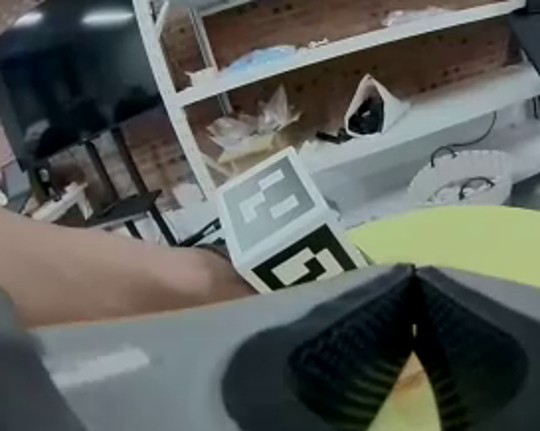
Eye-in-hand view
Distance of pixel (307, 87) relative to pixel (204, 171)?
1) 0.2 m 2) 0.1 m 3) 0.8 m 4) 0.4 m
3)
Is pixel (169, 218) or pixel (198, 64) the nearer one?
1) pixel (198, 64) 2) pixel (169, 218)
1)
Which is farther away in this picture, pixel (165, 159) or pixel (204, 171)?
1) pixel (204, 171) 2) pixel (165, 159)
2)
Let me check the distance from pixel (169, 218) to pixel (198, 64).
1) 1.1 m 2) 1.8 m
1)
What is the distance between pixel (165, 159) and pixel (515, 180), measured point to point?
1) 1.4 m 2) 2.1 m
2)
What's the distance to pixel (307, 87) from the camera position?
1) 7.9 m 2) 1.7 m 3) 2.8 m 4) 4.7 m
2)
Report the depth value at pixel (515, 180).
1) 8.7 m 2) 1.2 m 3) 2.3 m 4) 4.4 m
2)
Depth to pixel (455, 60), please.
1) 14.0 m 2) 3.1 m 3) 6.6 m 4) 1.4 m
4)
